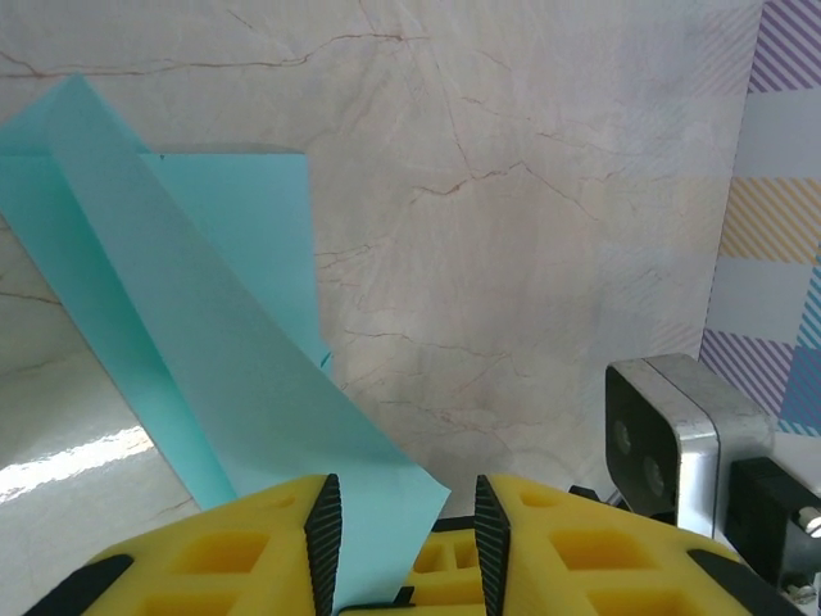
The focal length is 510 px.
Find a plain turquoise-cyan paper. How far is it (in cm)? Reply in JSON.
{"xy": [203, 333], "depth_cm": 11.5}
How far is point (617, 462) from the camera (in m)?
0.154
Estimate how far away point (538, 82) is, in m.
0.210
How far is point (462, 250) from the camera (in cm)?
19.4
